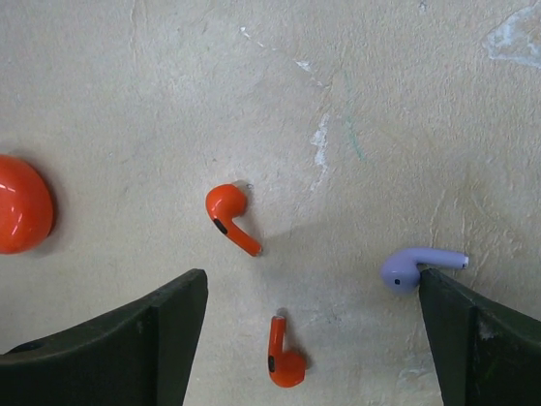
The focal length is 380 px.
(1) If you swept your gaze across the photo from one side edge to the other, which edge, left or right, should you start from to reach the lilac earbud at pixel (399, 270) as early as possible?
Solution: right
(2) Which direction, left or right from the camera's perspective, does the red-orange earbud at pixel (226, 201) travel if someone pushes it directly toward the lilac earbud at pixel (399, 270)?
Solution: right
